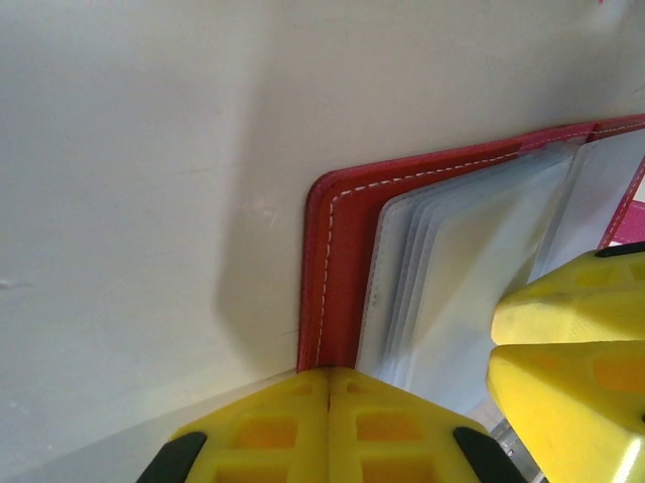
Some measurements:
Measured from the camera, the farther of pixel (296, 341) and pixel (566, 91) is pixel (566, 91).
The z-distance from the camera to pixel (489, 148) is 8.9 cm.
The range from the camera to pixel (311, 181) is 6.6 cm.
Pixel (509, 286) has a depth from the camera of 11.9 cm.
The estimated depth of pixel (251, 351) from the camera is 7.7 cm.
